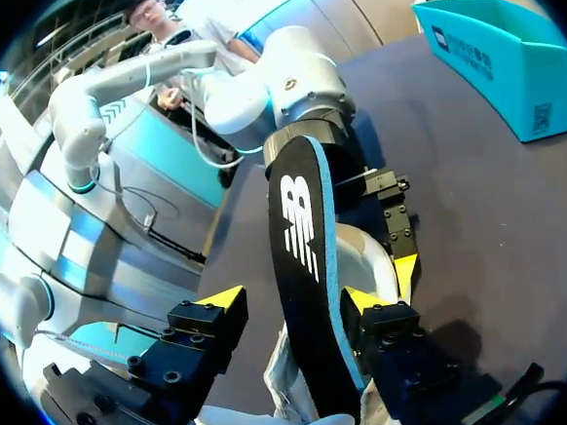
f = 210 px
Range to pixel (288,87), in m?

0.194 m.

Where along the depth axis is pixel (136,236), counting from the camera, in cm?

60.4 cm.

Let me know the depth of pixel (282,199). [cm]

12.6 cm.

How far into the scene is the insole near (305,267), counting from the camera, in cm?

10.6 cm.

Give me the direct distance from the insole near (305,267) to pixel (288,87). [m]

0.188 m.

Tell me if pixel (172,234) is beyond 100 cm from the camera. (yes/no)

Yes.

